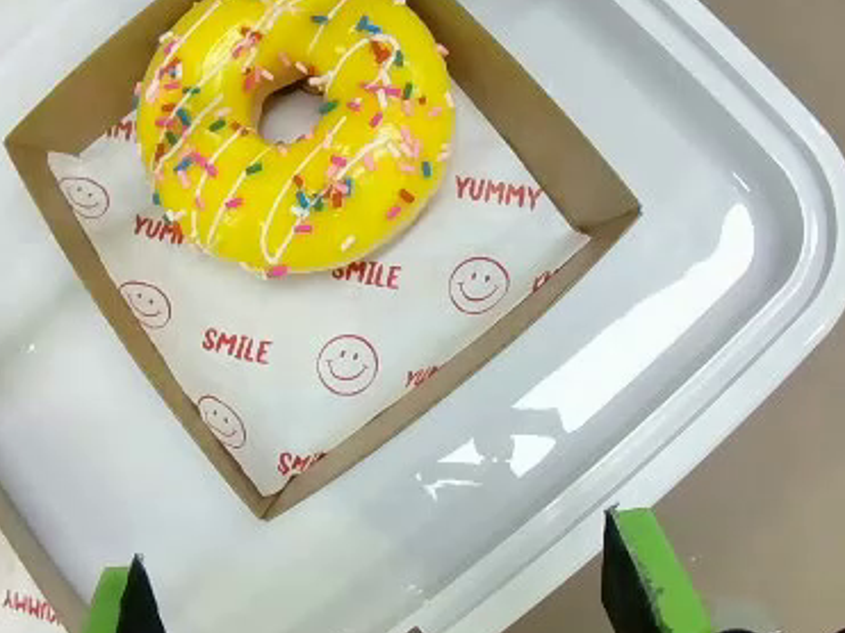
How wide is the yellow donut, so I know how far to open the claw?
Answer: That'd be about 0.09 m.
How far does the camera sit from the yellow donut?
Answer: 0.22 m.
